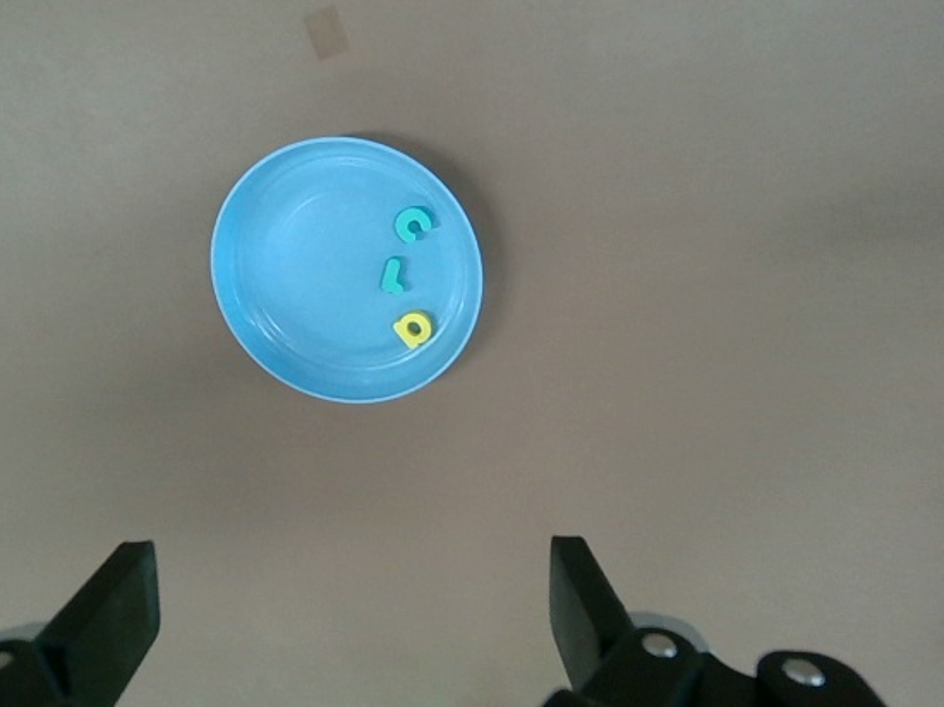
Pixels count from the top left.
1. Where do I need to move, side to side and up and down, to be pointing at the bright blue plate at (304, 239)?
(a) left by 6.0 cm; up by 8.0 cm (b) right by 6.0 cm; up by 8.0 cm (c) right by 6.0 cm; down by 8.0 cm (d) left by 6.0 cm; down by 8.0 cm
a
2. Along the viewing direction, how far away is the bright blue plate?
(a) 34.1 cm (b) 48.3 cm
b
